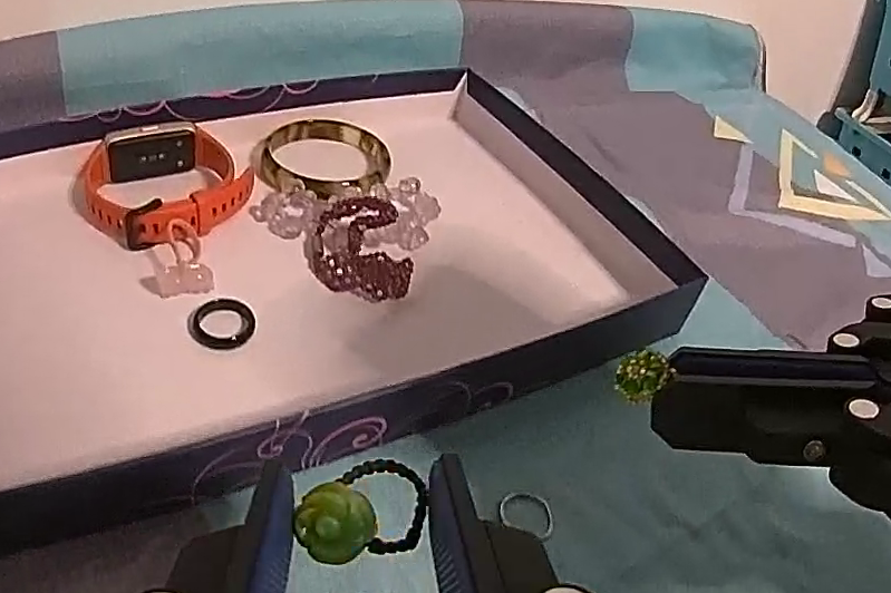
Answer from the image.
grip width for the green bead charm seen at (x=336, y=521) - 1.5 centimetres
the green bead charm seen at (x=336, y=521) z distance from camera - 12.0 centimetres
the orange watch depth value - 29.7 centimetres
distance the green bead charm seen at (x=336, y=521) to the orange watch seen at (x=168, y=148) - 22.3 centimetres
